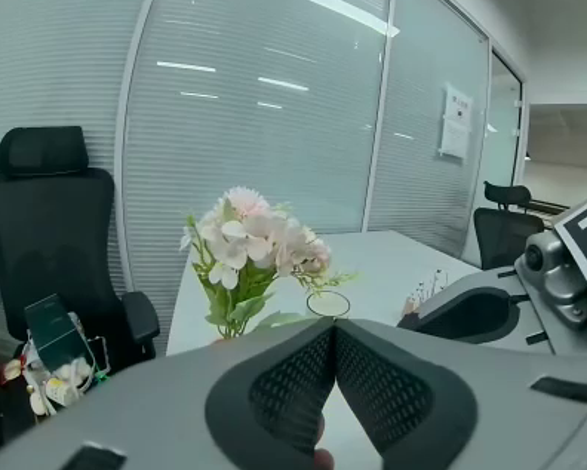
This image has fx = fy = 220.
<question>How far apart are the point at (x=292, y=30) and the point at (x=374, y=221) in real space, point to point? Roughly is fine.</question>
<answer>1.01 m</answer>
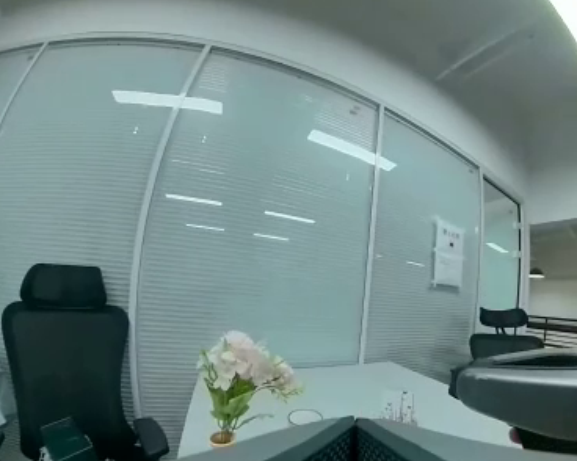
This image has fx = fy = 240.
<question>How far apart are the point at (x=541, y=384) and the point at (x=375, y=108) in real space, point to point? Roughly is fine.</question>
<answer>1.75 m</answer>
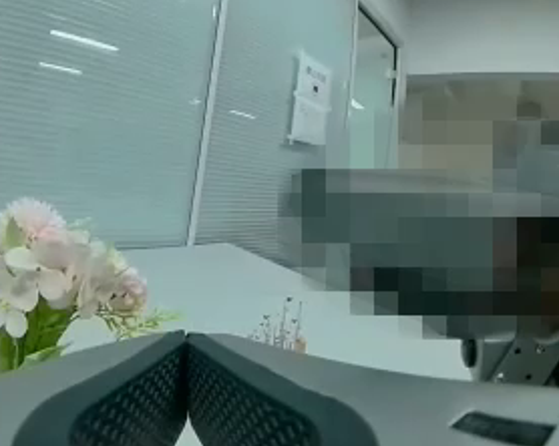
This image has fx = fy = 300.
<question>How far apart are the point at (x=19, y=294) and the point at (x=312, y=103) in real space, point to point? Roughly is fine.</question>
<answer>1.64 m</answer>
